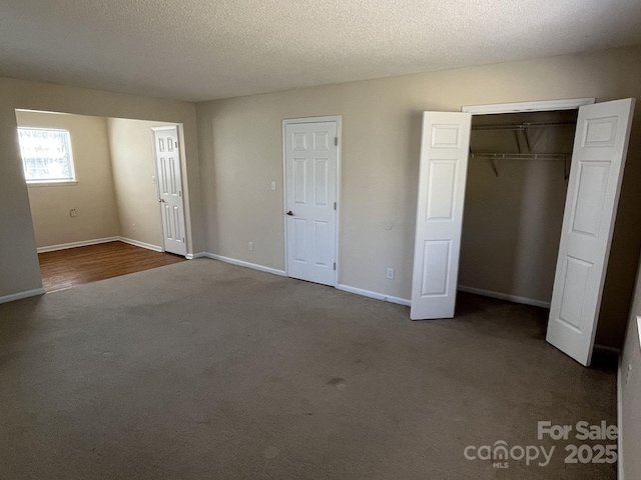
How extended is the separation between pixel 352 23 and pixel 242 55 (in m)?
1.12

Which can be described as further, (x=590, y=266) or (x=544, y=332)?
(x=544, y=332)

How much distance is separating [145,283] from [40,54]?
2.77m

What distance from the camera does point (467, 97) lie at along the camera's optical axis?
3469 millimetres

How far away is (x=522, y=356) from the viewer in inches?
118

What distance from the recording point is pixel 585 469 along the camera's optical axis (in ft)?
6.28

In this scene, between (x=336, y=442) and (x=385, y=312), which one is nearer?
(x=336, y=442)

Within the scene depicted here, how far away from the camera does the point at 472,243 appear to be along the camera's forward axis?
4441 mm

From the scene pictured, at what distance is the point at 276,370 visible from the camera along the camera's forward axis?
2787mm

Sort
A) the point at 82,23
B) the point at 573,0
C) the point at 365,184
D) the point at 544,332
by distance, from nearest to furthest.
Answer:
the point at 573,0, the point at 82,23, the point at 544,332, the point at 365,184

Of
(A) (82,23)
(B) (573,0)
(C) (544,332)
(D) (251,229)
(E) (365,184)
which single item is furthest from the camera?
(D) (251,229)

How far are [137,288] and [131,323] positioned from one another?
1.13 metres

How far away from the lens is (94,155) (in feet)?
22.7

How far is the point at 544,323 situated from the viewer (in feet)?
11.8

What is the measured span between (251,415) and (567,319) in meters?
2.58

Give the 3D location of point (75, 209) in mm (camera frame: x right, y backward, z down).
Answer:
(-4535, -6762, -566)

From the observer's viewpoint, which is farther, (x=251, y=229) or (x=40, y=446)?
(x=251, y=229)

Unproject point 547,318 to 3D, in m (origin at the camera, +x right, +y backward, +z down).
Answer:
(2.33, -3.75, 0.81)

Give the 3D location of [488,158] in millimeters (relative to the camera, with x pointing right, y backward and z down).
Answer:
(1929, -4199, -939)

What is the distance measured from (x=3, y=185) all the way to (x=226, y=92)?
107 inches

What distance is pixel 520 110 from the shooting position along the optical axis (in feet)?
10.7

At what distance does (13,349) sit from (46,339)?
0.24 metres

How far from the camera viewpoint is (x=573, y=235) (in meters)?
2.90
